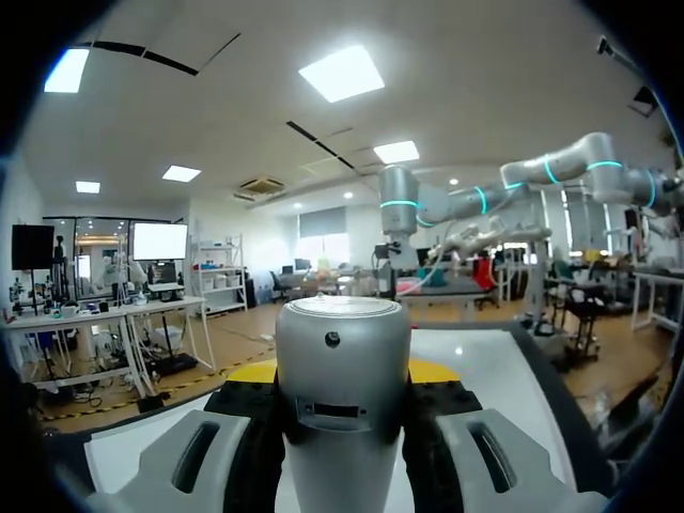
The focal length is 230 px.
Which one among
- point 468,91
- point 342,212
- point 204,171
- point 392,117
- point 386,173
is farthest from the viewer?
point 342,212

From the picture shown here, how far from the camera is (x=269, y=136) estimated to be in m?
2.429

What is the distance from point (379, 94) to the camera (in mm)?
1789

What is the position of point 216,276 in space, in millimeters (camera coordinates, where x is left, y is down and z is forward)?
(2808, 254, 4283)

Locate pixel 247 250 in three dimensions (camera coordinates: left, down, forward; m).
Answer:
(2.488, -0.345, 5.255)

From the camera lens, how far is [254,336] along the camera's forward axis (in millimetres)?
2964

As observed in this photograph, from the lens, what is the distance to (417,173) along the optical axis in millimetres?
3713

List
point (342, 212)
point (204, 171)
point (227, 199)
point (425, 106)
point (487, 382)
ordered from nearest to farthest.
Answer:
1. point (487, 382)
2. point (425, 106)
3. point (204, 171)
4. point (227, 199)
5. point (342, 212)

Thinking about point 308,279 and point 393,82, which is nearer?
point 393,82

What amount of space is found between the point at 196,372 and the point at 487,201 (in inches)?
100.92

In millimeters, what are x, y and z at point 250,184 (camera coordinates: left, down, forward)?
(1866, -1547, 3898)

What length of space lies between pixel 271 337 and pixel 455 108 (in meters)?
3.747

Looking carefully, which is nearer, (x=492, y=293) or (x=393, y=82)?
(x=393, y=82)

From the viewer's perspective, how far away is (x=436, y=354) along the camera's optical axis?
0.512 metres

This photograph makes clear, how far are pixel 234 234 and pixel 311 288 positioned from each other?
363.5 centimetres

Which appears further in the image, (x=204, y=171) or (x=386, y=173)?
(x=204, y=171)

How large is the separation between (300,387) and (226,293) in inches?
212.57

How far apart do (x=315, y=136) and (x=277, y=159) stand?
0.878m

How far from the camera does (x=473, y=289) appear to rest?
5.157 feet

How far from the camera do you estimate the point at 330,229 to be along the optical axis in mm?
5621

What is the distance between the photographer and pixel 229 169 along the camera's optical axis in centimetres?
313.6

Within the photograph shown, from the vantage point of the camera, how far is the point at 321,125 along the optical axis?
234.3 centimetres

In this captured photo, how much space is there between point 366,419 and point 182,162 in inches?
151.00
